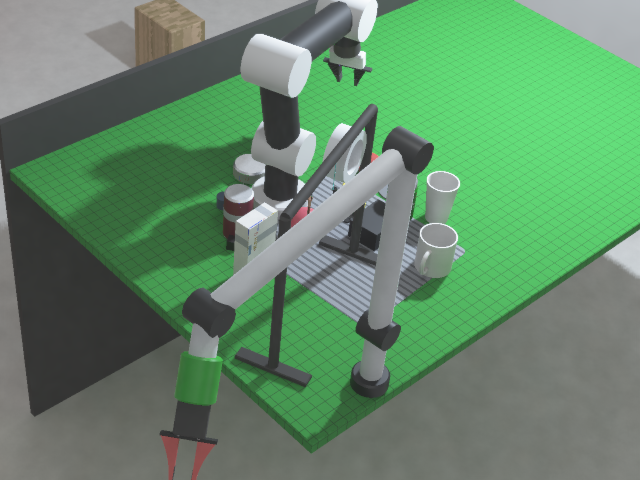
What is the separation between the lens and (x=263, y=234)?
96.65 inches

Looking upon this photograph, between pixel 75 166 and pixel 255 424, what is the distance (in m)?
1.01

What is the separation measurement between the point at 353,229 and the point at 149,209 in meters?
0.49

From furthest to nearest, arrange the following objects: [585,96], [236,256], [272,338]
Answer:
[585,96]
[236,256]
[272,338]

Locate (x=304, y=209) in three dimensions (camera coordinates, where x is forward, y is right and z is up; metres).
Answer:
(2.613, -0.035, 0.069)

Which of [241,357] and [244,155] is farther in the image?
[244,155]

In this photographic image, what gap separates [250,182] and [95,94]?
17.25 inches

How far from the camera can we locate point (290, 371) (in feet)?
7.61

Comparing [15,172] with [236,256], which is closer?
[236,256]

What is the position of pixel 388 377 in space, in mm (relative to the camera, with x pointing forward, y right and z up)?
(2300, 136, -273)

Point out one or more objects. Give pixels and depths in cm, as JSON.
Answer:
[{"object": "box", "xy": [254, 234], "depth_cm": 242.6}]

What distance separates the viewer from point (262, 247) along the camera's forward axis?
2478 millimetres

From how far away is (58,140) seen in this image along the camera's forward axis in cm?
281.1

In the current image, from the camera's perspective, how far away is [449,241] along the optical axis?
8.539 feet

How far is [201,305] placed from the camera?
186.8 cm

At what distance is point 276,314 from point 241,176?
633 mm

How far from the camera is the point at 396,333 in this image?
7.285 feet

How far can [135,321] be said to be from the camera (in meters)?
3.42
